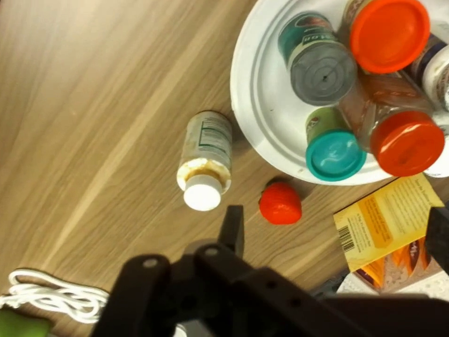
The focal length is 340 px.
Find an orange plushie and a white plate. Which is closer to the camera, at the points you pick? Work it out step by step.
Orange plushie: pixel (280, 203), depth ~ 34.0 cm
White plate: pixel (263, 110), depth ~ 30.2 cm
Depths: 30.2 < 34.0
Closer: white plate
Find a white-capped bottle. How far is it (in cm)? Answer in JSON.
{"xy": [208, 140], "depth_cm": 27.3}
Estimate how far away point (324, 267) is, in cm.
47.6
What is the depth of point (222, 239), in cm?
12.5
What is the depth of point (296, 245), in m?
0.440
